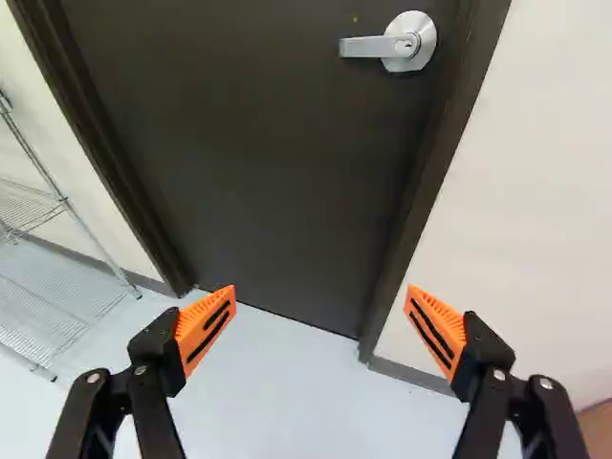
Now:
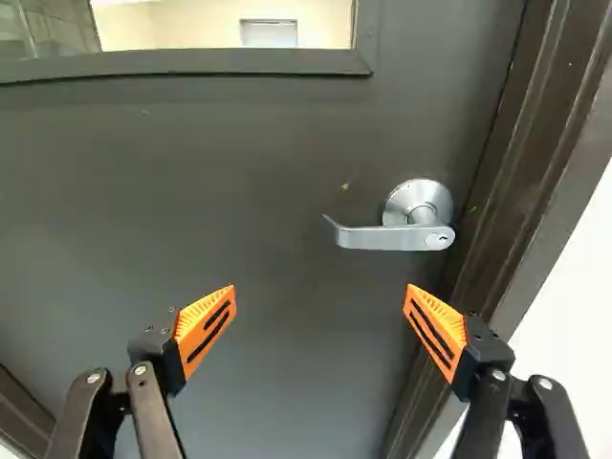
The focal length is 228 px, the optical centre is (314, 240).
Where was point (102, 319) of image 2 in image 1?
[192, 135]
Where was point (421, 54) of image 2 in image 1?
out of view
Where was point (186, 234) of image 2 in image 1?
[245, 57]
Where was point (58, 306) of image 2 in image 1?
[167, 121]
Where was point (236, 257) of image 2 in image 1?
[276, 80]
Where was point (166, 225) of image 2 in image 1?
[233, 49]
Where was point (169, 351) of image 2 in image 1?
on the gripper
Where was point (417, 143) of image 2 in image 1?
out of view
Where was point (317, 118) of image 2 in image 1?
out of view
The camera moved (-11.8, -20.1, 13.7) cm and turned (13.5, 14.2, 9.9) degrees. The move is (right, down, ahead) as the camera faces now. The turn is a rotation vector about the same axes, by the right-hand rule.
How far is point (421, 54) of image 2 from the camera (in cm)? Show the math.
Same point in image 1: out of view, so can't triangulate
Depth ≈ 22.1 cm
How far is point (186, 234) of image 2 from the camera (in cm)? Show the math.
Same point in image 1: (245, 57)
Lens distortion: small
Corrected for the turn = (245, 57) rotated by (-13.5, -14.2, -9.9) degrees = (166, 135)
Parallax in y = 135 - 234 = -99 px
Pixels from centre = 135 - 240 = -105 px
Depth = (focal length · move down - pixels from centre · move ahead) / parallax = (228 · (-20.1) - (-105) · 13.7) / (-99) = (-4582.8 - (-1438.5)) / (-99) = -3144.3 / (-99) = 31.8 cm
